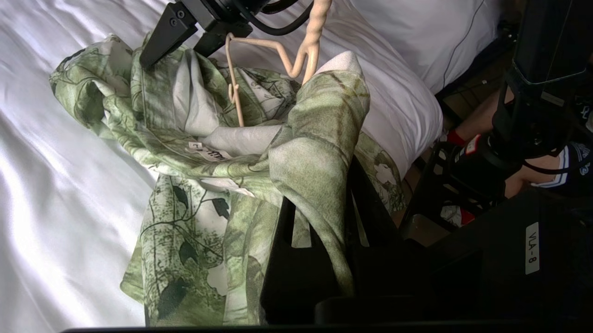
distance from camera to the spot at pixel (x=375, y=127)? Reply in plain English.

The distance between the camera and the spot at pixel (x=375, y=127) comes out to 20.3 in.

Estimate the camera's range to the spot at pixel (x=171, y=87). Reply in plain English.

From the viewpoint of this photo, the spot at pixel (x=171, y=87) is 12.1 in away.

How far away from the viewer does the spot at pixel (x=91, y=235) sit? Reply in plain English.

In this image, the depth of the spot at pixel (x=91, y=235) is roughly 10.7 in.

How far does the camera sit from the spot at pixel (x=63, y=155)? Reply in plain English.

The depth at the spot at pixel (x=63, y=155) is 11.4 in.

